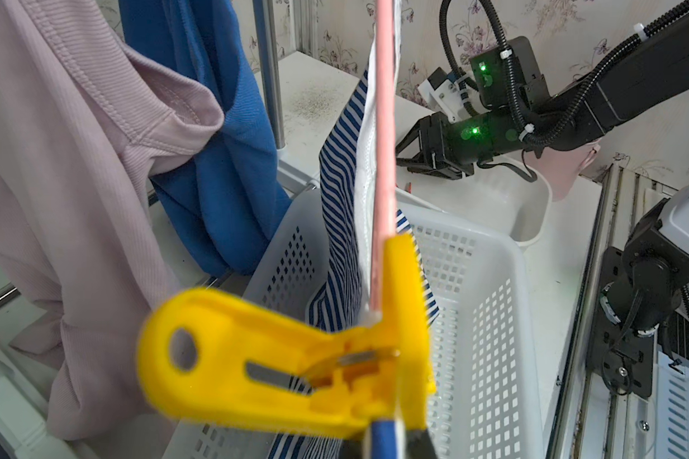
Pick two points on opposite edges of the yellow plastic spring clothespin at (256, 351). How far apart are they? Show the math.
Physical size ≈ 4.5 cm
Opposite edges: (138, 367), (427, 330)
Apparent size = √((427 - 138)² + (367 - 330)²) = 291 px
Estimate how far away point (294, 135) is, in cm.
67.1
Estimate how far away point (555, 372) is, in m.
0.44
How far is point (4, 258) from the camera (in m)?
0.33
